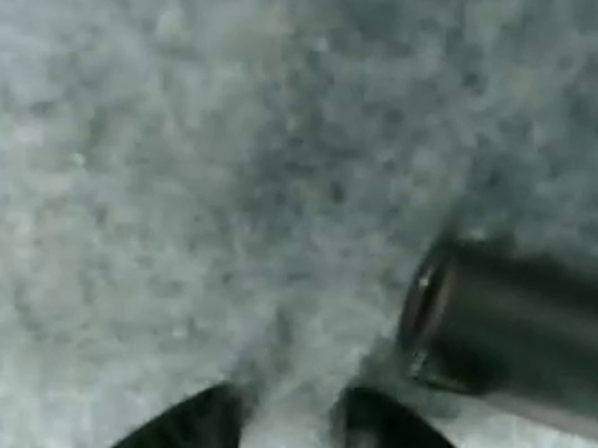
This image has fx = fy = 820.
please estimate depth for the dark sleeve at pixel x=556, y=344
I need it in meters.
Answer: It's 0.113m away.
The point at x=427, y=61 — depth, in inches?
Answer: Maybe 4.5in.
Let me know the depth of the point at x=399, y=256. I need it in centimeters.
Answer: Maybe 12.6cm.
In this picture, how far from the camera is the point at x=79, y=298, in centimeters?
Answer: Roughly 13.6cm from the viewpoint.
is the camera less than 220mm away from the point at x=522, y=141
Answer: yes
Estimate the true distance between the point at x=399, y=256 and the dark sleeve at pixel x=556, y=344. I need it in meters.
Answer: That's roughly 0.027m.
